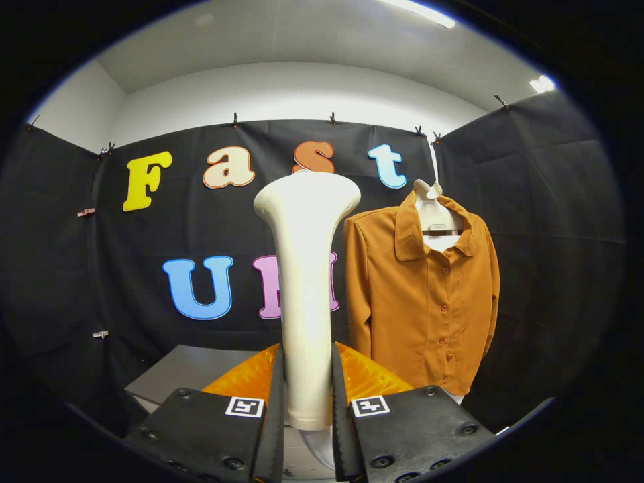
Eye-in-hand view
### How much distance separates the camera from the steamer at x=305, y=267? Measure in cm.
13.4 centimeters or so.

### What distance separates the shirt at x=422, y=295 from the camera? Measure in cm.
Depth: 41.0 centimeters.

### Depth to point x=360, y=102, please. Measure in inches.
Point x=360, y=102 sits about 42.7 inches away.

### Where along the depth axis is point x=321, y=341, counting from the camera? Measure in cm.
Roughly 11.7 centimeters from the viewpoint.

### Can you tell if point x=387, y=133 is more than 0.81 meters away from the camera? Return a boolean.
True

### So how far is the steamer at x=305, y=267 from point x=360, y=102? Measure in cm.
It comes to 141.2 centimeters.

